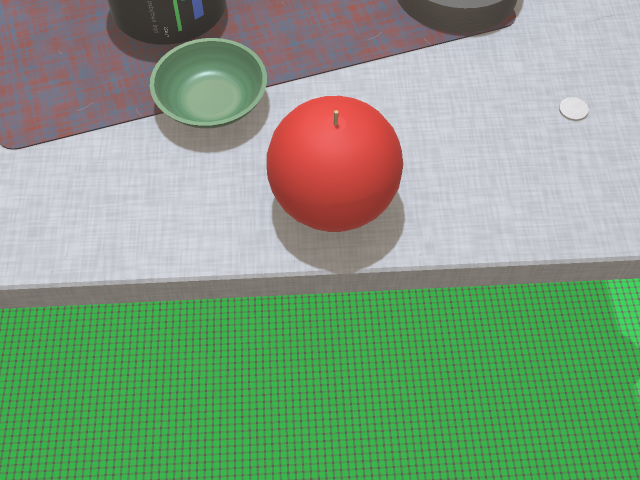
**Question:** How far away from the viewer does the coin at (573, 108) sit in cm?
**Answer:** About 57.6 centimetres.

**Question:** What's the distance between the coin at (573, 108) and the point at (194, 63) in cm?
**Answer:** About 26.9 centimetres.

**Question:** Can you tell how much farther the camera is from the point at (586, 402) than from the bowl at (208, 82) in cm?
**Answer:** About 66.6 centimetres.

